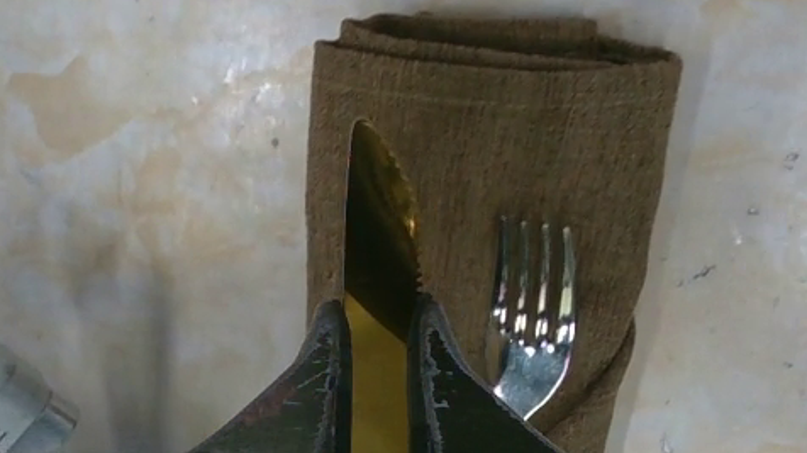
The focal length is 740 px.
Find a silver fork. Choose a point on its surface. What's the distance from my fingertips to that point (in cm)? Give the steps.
Where the fingertips would meet: pixel (387, 315), depth ≈ 14.9 cm
Silver fork: pixel (534, 352), depth ≈ 19.8 cm
Forward = object depth - fingertip depth = 19.8 - 14.9 = 4.9 cm
Right of the fingertips ≈ 3.8 cm
Down from the fingertips ≈ 1.7 cm
Total distance = √(forward² + right² + down²) = √(4.9² + 3.8² + 1.7²) = 6.4 cm
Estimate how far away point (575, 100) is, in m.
0.177
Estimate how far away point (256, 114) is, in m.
0.209
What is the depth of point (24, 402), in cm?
18.1
